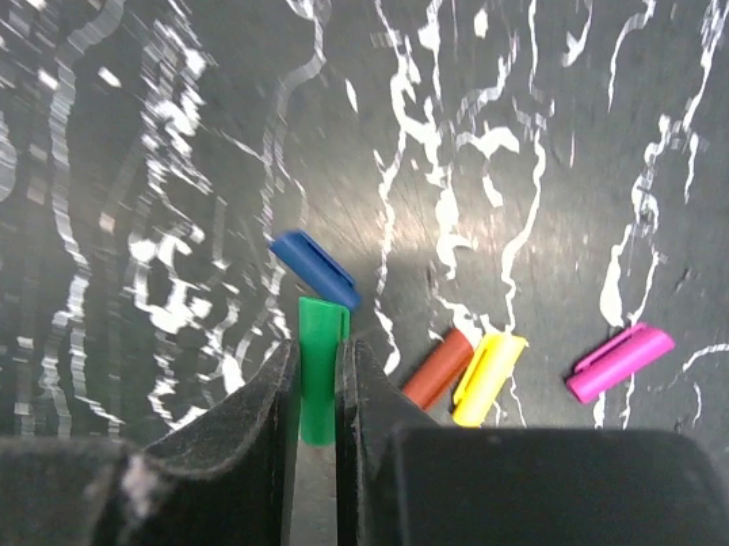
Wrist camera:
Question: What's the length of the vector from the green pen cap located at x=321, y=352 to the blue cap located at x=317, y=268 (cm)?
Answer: 7.2

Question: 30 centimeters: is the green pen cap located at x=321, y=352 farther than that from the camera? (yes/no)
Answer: no

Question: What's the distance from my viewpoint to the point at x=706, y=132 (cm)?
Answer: 21.6

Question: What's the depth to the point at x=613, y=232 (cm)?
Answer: 21.7

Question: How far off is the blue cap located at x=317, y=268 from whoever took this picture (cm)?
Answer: 21.1

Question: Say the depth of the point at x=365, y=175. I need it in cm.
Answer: 21.9

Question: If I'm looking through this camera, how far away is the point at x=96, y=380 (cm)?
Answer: 22.2

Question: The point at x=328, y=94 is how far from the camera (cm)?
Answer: 22.0

